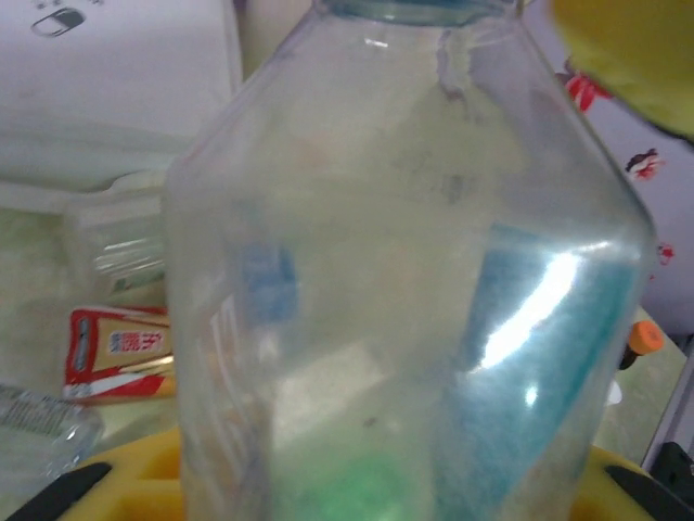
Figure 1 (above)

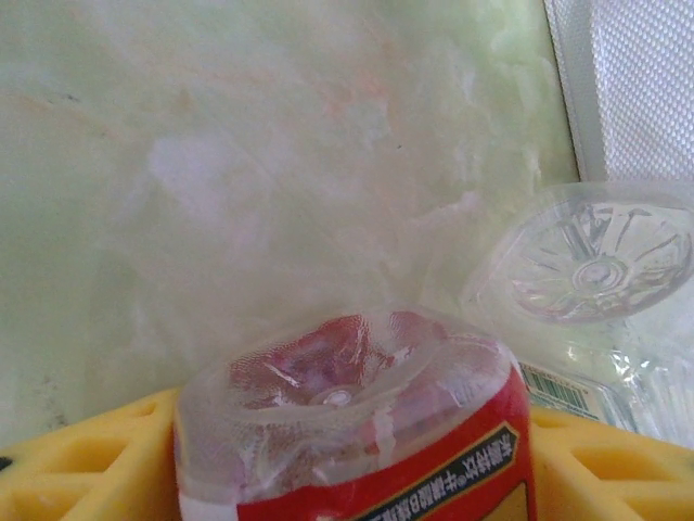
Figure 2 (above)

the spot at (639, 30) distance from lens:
114 mm
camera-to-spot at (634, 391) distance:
89 mm
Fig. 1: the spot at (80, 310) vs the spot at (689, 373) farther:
the spot at (689, 373)
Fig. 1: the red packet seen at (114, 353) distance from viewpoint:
250 mm
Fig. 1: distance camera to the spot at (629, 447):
451 mm
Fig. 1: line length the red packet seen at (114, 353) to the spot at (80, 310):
34 mm
